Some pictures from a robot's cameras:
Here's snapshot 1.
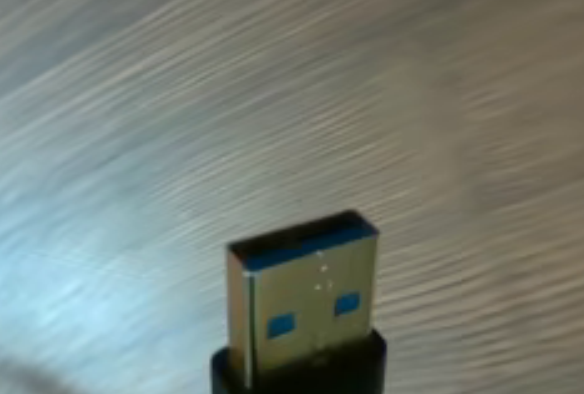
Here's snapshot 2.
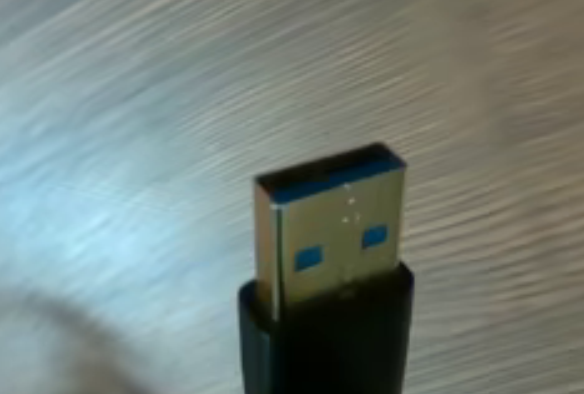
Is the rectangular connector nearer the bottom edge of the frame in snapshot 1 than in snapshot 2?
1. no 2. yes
2. yes
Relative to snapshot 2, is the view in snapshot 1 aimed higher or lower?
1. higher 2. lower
1. higher
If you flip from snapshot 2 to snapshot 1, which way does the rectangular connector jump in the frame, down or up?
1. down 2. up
1. down
